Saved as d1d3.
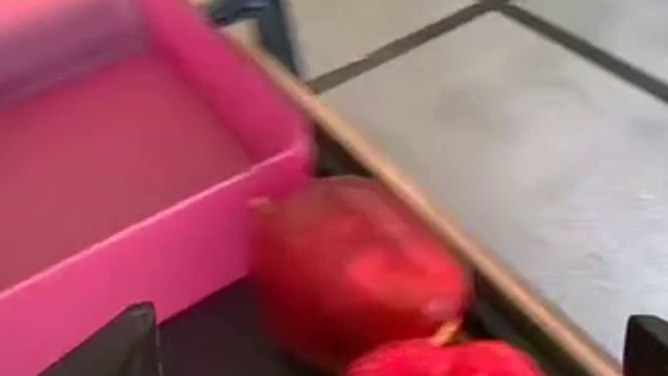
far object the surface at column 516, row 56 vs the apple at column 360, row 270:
The surface at column 516, row 56.
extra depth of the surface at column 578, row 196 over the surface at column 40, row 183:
1.034 meters.
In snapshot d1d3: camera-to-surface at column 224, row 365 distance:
0.287 meters.
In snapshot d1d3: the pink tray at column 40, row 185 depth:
0.395 meters.
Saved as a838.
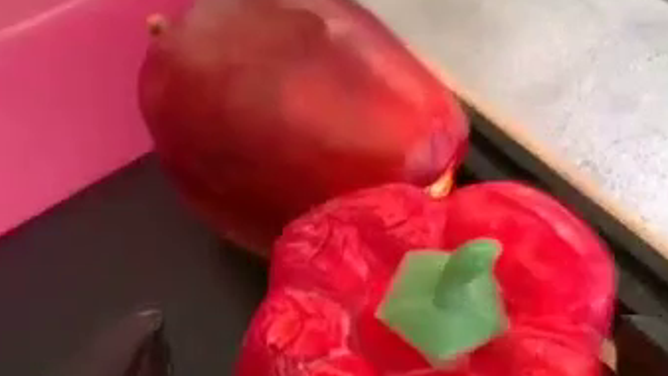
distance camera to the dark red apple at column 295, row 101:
0.162 meters.
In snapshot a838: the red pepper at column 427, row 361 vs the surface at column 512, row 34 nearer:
The red pepper at column 427, row 361.
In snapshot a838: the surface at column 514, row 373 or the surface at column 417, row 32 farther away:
The surface at column 417, row 32.
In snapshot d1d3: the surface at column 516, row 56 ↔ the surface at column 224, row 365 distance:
1.731 meters.
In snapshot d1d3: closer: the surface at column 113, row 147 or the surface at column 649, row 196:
The surface at column 113, row 147.
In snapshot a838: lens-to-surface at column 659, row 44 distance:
1.427 meters.
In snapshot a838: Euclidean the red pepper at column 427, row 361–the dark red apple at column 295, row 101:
0.082 meters.
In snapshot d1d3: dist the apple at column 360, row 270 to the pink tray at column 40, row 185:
0.241 meters.
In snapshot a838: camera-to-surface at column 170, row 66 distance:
0.174 meters.
